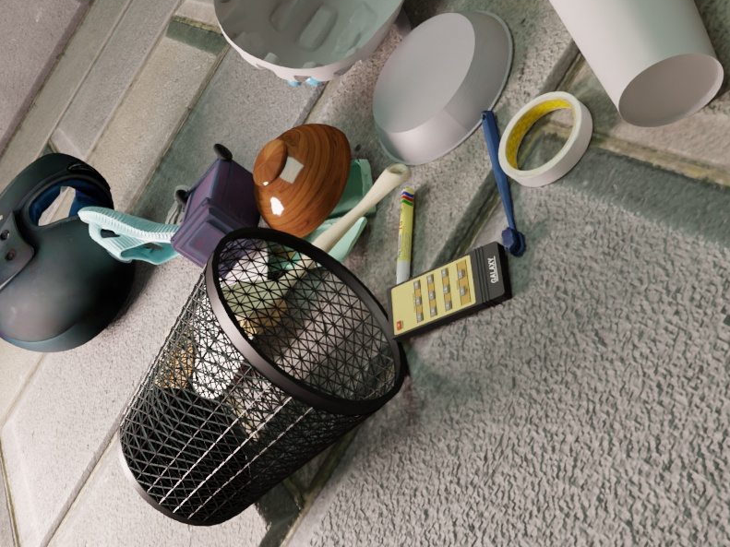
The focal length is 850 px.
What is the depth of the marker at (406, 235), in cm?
90.0
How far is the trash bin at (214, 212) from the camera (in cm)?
107.7
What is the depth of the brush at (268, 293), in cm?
93.1
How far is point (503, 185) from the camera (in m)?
0.821
